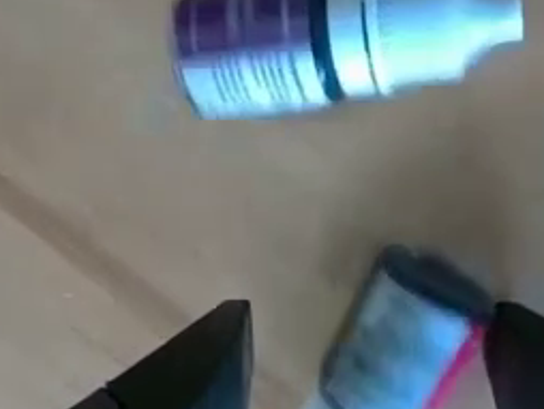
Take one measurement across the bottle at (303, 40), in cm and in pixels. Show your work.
Physical span ≈ 4.4 cm
Edges: (177, 62), (522, 4)
Span in the image = √((522 − 177)² + (62 − 4)²) = 350 px
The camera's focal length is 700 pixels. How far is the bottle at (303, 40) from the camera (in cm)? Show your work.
Distance from the camera = focal length × physical span ÷ span in the image = 700 × 4.4 ÷ 350 = 8.8 cm
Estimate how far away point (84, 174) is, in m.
0.114
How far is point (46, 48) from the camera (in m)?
0.112
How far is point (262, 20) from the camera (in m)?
0.086
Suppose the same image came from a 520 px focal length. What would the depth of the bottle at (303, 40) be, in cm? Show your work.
Distance from the camera = focal length × physical span ÷ span in the image = 520 × 4.4 ÷ 350 = 6.5 cm
